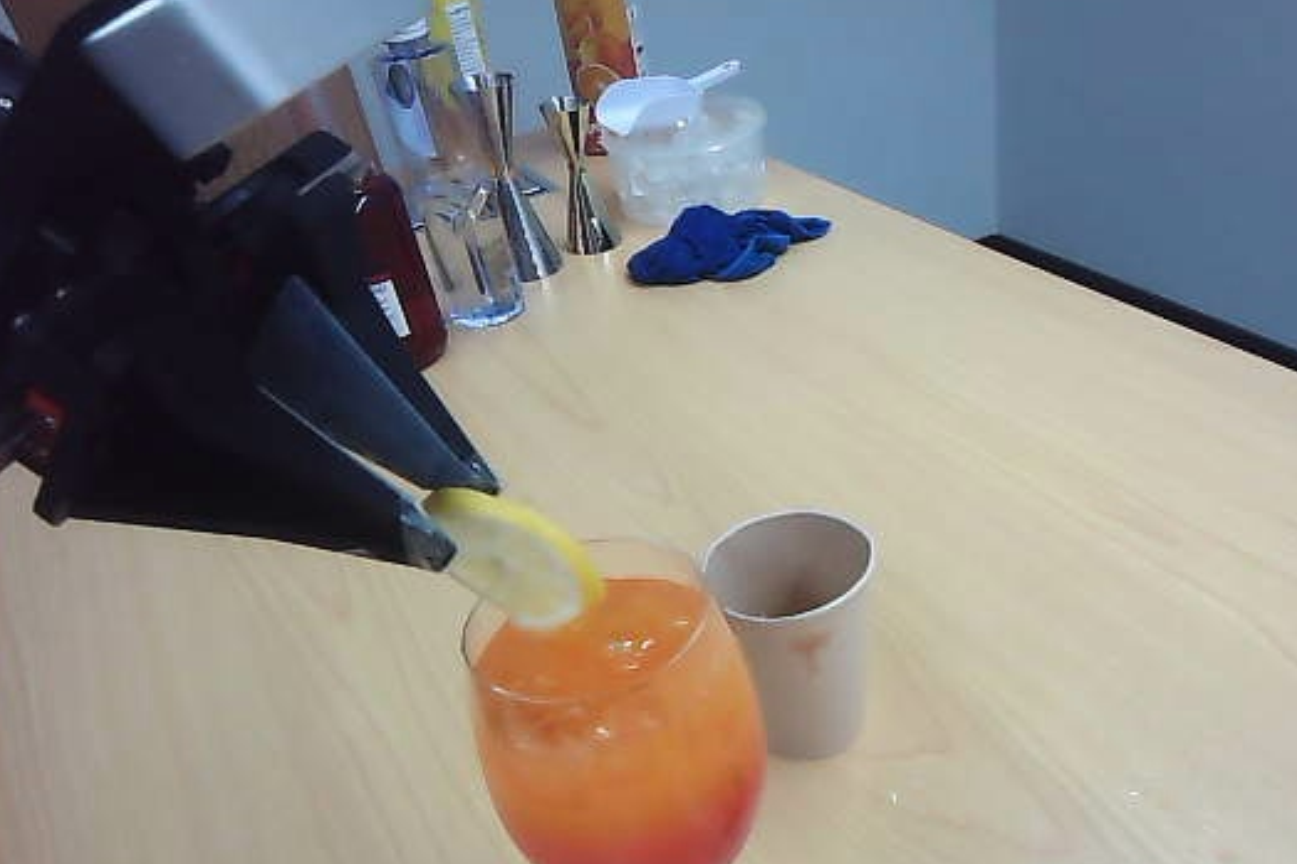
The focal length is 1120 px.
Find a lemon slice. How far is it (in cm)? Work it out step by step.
Location: (516, 560)
Endpoints: (431, 496), (583, 608)
Size in the image = √((583 - 431)² + (608 - 496)²) = 189 px
Physical size ≈ 4.9 cm
Depth = focal length · physical size / size in the image = 1120 · 4.9 / 189 = 29.0 cm
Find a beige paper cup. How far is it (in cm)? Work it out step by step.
Location: (785, 573)
Endpoints: (789, 511), (789, 756)
Size in the image = 756 - 511 = 245 px
Physical size ≈ 11.0 cm
Depth = focal length · physical size / size in the image = 1120 · 11.0 / 245 = 50.3 cm
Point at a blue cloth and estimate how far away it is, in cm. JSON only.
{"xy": [709, 243], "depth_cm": 96.3}
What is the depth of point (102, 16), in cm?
18.6
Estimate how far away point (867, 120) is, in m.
2.29
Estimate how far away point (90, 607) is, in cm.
67.5
